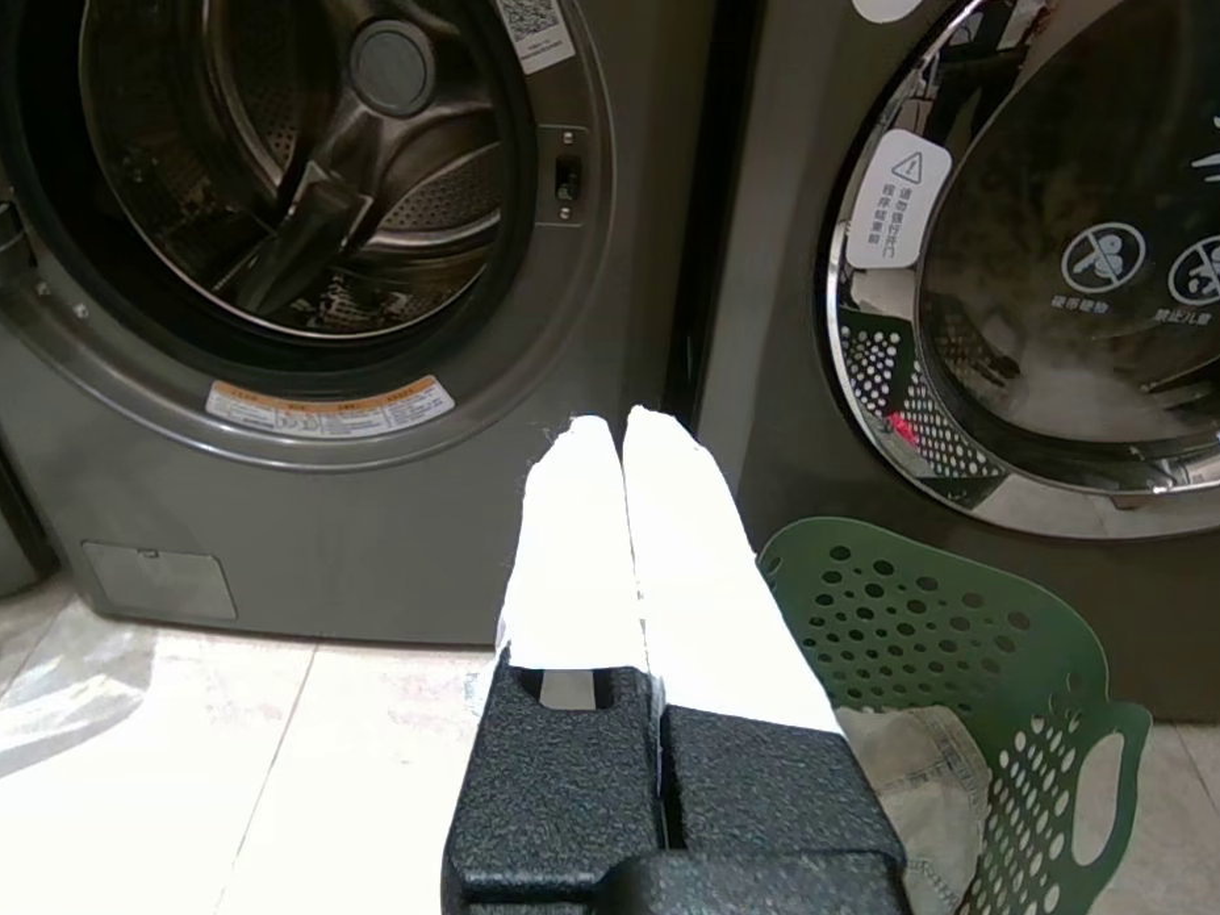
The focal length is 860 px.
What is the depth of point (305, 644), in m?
1.051
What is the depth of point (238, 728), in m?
0.964
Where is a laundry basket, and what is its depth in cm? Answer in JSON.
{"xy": [953, 671], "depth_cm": 80.1}
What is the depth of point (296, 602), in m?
0.997
